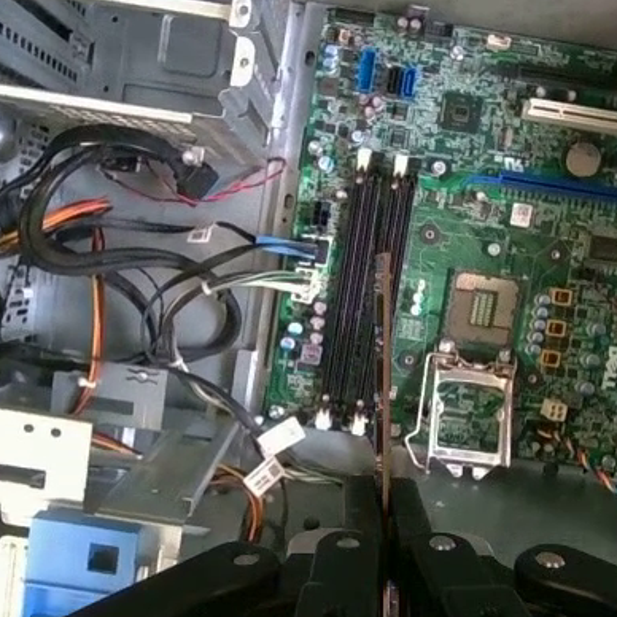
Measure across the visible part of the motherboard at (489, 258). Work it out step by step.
Real size ≈ 24.8 cm
Endpoints: (447, 465), (534, 39)
Size in pixels = √((534 - 447)² + (465 - 39)²) = 435 px
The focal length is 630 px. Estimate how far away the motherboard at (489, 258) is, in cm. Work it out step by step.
Distance = focal length · real size / size in pixels = 630 · 24.8 / 435 = 35.9 cm
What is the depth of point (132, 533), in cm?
22.3
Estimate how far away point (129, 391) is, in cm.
33.1
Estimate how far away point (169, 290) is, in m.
0.36
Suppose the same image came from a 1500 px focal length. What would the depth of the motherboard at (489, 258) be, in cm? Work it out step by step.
Distance = focal length · real size / size in pixels = 1500 · 24.8 / 435 = 85.5 cm
